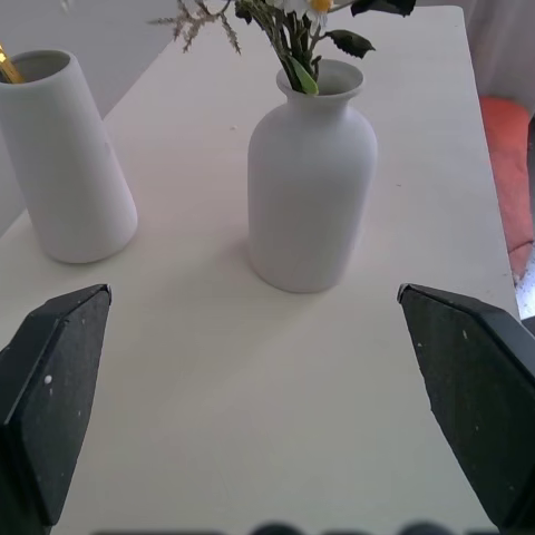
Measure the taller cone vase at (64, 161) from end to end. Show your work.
Actual size ≈ 14.7 cm
Opposite edges: (27, 53), (99, 259)
Size in pixels = √((99 − 27)² + (259 − 53)²) = 218 px
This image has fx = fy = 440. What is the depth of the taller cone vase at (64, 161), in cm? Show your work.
Depth = focal length × actual size / size in pixels = 440 × 14.7 / 218 = 29.7 cm
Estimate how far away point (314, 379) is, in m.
0.265
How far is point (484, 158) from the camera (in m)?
0.402
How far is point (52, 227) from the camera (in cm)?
31.7
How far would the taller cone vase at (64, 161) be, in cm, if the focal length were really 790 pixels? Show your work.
Depth = focal length × actual size / size in pixels = 790 × 14.7 / 218 = 53.3 cm
